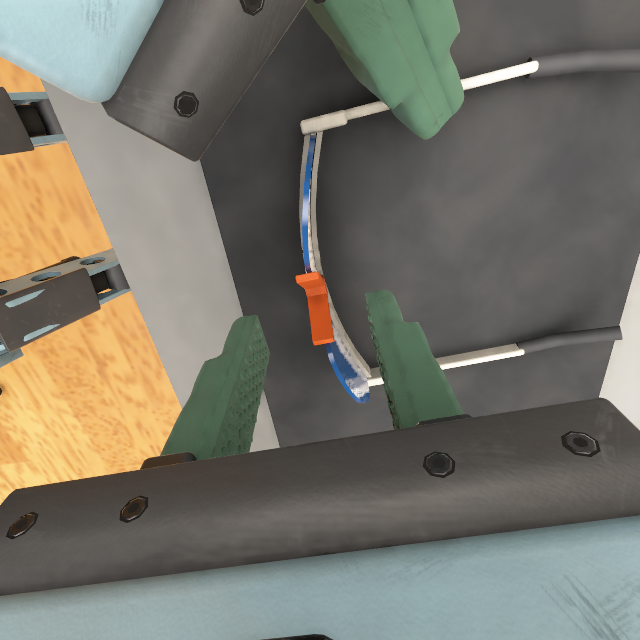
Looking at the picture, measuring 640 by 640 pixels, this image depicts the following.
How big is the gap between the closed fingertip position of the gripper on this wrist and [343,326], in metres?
0.066

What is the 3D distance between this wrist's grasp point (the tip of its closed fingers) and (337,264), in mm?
57

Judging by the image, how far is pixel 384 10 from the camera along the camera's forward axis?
0.293 ft

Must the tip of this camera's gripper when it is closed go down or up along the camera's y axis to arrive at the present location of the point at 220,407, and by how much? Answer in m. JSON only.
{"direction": "down", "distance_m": 0.023}

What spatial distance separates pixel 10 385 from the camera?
1343 mm

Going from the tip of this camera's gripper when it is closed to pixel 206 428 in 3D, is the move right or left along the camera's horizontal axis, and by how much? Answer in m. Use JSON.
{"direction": "left", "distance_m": 0.027}

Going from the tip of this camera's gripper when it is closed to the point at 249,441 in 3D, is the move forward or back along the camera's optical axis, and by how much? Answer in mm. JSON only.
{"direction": "back", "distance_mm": 40}

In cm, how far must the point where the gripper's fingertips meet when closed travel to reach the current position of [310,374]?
8.8

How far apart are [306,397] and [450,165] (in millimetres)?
159

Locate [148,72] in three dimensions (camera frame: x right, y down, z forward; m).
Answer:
(-0.029, -0.042, 0.062)

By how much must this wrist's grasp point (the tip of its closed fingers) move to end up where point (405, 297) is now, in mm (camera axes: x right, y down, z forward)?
(50, -14, 56)

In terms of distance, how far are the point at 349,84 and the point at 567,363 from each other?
0.206 meters

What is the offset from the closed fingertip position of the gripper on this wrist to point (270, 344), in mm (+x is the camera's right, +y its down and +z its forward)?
(-28, 13, 70)

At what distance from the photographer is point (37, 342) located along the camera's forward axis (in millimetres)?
1255

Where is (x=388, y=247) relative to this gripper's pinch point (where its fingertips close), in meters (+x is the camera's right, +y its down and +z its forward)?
(0.038, -0.040, 0.042)

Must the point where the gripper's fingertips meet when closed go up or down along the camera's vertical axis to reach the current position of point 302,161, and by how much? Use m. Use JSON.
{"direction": "up", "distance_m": 0.073}

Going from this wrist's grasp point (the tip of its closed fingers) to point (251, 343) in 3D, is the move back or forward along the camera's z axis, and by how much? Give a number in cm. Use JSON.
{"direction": "back", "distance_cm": 1.8}

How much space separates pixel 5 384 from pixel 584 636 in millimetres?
1768

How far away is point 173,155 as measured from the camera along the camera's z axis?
175 mm

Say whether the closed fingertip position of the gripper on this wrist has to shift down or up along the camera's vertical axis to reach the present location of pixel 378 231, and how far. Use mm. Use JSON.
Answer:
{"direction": "up", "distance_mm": 48}
